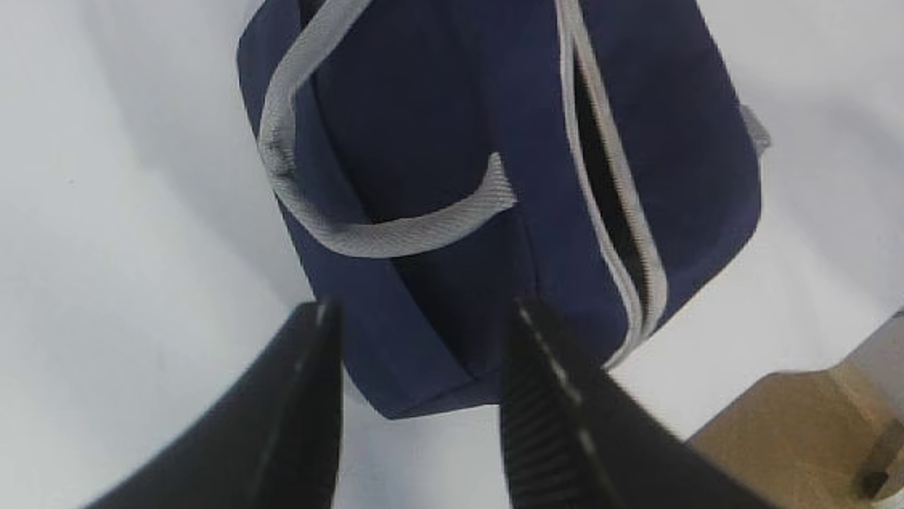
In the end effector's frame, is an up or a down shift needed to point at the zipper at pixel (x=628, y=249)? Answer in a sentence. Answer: For pointing at the zipper at pixel (x=628, y=249), the required vertical shift in the gripper's frame is down.
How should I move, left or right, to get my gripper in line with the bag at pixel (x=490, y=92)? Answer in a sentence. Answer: Aligning the TCP with the bag at pixel (x=490, y=92) requires a shift to the right.
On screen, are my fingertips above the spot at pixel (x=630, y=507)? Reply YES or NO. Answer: YES.
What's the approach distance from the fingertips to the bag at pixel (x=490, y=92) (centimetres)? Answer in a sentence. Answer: The along-axis distance from the fingertips to the bag at pixel (x=490, y=92) works out to 17.2 cm.
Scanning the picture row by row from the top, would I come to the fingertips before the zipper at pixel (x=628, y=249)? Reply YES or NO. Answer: NO.
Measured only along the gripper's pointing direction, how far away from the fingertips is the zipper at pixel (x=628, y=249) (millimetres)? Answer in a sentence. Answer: The fingertips would draw level with the zipper at pixel (x=628, y=249) after a forward move of 172 mm.
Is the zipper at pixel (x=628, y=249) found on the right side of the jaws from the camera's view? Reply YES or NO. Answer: YES
